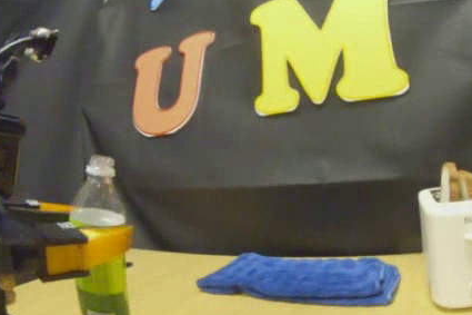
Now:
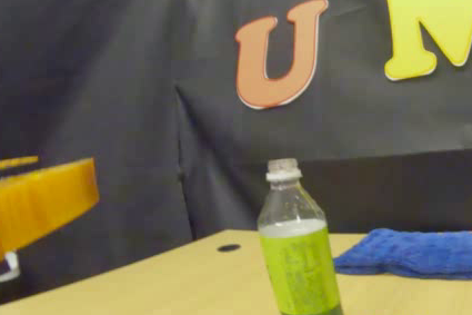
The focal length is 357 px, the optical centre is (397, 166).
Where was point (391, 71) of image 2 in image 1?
[260, 107]
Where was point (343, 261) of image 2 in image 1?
[206, 281]
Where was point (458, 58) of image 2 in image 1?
[317, 96]
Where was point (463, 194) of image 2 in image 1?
[320, 223]
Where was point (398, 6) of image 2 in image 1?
[269, 43]
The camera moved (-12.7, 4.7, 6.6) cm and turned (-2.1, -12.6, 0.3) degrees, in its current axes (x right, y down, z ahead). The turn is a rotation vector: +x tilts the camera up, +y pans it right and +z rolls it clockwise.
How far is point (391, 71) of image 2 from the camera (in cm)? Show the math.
Match in image 1: (260, 107)
Lens distortion: too large to triangulate
Depth by eye ≈ 72.8 cm
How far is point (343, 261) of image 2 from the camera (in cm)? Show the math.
Match in image 1: (206, 281)
Lens distortion: too large to triangulate
Depth by eye ≈ 56.1 cm
